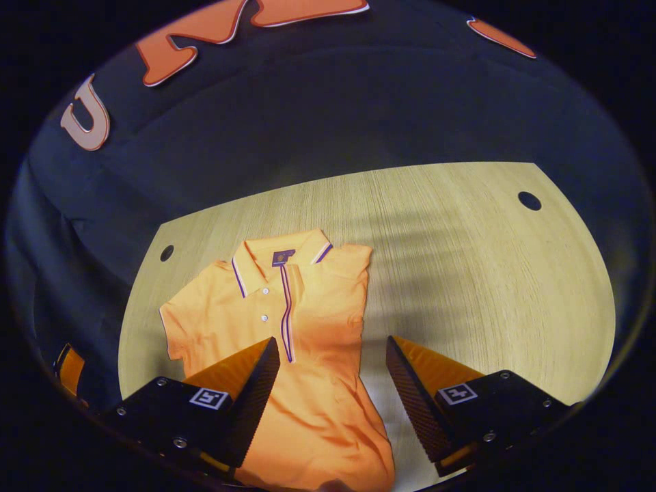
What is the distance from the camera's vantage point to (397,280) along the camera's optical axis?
27.2cm

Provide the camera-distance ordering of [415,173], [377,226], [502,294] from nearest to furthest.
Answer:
1. [502,294]
2. [377,226]
3. [415,173]

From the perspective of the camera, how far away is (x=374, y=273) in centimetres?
28.7

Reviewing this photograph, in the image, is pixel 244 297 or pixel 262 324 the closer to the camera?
pixel 262 324

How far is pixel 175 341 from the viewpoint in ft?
0.935

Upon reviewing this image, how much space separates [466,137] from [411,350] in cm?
41.7

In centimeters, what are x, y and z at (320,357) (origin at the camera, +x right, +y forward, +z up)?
(-0.9, 22.6, -14.8)

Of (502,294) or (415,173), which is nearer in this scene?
(502,294)

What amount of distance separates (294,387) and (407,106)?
1.565ft

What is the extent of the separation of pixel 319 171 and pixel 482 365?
1.503ft

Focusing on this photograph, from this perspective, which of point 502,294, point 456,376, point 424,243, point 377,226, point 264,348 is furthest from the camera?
point 377,226

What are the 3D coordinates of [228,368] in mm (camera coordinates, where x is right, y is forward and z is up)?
(-55, 94, -76)

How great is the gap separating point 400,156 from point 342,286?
11.91 inches

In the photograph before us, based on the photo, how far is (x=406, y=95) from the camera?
0.796 feet

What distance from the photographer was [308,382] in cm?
21.0

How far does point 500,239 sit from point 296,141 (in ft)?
1.260

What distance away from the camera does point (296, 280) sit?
29.3 centimetres

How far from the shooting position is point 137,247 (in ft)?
1.759

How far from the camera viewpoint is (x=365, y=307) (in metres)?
0.260

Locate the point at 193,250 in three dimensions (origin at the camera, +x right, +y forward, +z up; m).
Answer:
(-0.301, 0.424, -0.009)

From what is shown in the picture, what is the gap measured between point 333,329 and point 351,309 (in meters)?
0.035

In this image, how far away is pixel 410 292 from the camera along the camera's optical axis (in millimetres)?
256

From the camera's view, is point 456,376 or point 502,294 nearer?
point 456,376
